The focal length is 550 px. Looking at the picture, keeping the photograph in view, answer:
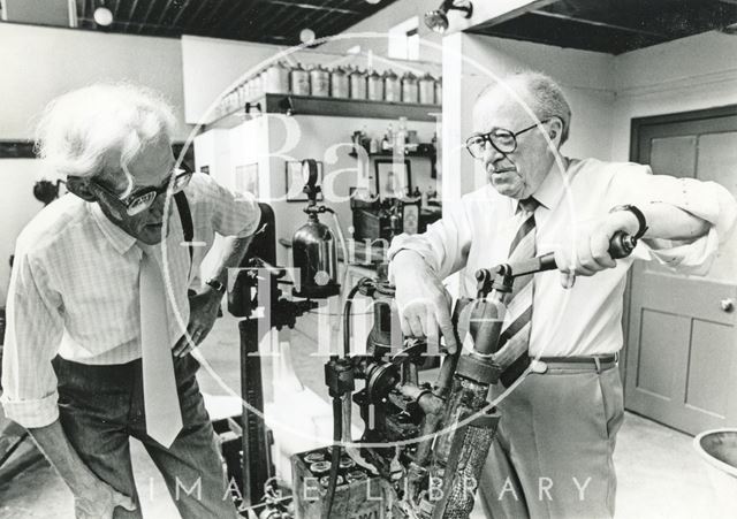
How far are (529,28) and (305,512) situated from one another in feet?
6.10

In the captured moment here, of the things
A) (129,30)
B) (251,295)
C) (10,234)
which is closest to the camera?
(251,295)

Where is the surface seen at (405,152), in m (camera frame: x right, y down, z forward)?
(0.38, -1.10, 5.62)

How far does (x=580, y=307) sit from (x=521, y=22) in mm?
1154

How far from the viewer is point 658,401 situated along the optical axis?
3375 mm

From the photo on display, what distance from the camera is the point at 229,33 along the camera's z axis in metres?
9.09

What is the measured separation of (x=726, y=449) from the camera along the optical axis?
1.36 meters

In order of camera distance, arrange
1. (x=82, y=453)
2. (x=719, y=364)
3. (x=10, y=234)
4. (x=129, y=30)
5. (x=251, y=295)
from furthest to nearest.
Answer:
(x=129, y=30) > (x=10, y=234) > (x=719, y=364) > (x=251, y=295) > (x=82, y=453)

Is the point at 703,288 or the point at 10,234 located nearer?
the point at 703,288

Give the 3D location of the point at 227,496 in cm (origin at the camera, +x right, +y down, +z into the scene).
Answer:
(-44, 73, 170)

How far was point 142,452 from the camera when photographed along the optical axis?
3.36 meters

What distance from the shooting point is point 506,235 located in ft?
5.19

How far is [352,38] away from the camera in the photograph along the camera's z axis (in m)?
8.16

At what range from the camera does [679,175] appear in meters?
3.02

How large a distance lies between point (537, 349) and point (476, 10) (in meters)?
1.29

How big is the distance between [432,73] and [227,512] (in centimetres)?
542

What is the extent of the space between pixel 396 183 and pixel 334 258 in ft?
12.5

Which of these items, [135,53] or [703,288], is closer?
[703,288]

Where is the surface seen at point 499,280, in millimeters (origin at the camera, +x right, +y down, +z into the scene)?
(251, 40, 1054)

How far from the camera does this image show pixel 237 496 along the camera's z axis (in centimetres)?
253

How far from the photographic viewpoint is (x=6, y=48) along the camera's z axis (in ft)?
16.8

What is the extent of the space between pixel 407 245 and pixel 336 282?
27.3 inches
